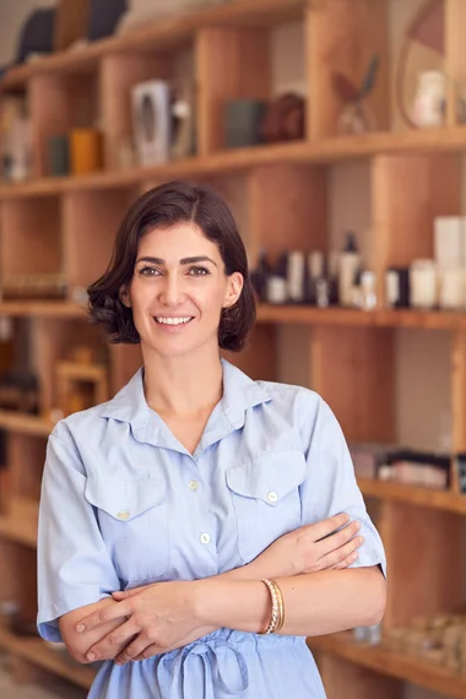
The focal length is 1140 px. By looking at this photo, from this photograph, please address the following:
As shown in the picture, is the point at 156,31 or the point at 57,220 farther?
the point at 57,220

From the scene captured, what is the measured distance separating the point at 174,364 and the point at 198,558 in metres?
0.32

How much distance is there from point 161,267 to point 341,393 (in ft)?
5.73

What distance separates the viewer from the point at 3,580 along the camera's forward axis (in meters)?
5.07

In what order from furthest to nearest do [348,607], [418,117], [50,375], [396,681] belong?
[50,375], [396,681], [418,117], [348,607]

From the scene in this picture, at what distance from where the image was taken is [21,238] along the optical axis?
5137mm

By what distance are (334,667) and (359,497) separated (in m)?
1.81

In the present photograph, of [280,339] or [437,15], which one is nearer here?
[437,15]

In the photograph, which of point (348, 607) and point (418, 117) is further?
point (418, 117)

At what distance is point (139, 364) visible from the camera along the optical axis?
168 inches

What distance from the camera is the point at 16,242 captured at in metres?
5.12

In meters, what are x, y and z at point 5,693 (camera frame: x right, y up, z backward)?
(-0.95, -1.44, -4.78)

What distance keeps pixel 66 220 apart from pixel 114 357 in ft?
2.24

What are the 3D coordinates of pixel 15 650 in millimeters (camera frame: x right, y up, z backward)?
(-925, -1279, -4852)

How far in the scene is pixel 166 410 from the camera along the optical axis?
1902mm

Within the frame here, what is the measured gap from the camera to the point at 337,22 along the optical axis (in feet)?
11.3

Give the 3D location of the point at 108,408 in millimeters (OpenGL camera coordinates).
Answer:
(-205, -98, -1882)

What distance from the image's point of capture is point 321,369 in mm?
3465

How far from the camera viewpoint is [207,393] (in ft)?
6.28

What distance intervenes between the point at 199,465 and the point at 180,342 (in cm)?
20

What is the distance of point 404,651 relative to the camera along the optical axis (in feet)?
10.6

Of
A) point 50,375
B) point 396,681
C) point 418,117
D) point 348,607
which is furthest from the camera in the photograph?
point 50,375

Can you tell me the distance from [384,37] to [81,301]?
64.1 inches
